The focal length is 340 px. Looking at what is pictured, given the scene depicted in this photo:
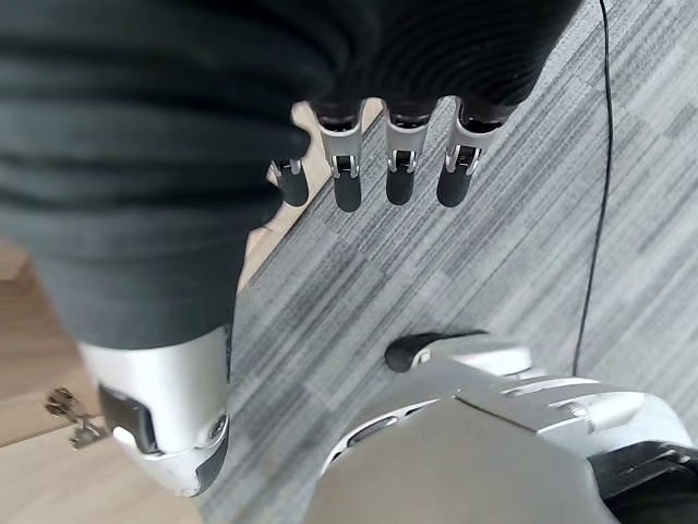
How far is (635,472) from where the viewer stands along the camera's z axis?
0.178m

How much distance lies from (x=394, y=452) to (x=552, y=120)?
25.00 inches

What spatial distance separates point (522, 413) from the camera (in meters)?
0.171

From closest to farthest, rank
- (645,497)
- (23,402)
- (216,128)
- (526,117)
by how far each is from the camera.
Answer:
1. (216,128)
2. (645,497)
3. (23,402)
4. (526,117)

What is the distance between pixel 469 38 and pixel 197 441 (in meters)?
0.104

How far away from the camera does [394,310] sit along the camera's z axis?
61.0cm

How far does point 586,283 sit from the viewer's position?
56.4 centimetres

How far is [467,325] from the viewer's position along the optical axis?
59.0 cm

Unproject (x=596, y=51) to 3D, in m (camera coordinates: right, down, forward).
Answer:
(0.440, -0.378, 0.568)

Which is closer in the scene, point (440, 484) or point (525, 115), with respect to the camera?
point (440, 484)

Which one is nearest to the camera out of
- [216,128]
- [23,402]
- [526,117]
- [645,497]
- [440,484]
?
[216,128]

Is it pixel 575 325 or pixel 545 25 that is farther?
pixel 575 325

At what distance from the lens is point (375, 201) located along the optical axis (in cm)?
62.2

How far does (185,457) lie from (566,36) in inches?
31.25

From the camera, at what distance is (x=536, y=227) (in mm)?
577

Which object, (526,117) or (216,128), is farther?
(526,117)

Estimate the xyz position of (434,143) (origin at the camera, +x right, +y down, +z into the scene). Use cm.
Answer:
(18.1, -23.8, 60.9)

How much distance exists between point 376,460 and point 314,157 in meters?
0.522

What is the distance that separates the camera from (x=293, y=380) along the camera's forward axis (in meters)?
0.635

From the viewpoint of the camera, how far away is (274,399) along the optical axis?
2.101ft

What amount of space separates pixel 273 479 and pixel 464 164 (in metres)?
0.662

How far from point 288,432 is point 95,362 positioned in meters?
0.629

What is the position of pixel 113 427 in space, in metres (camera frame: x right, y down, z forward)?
(-0.050, 0.034, 0.079)
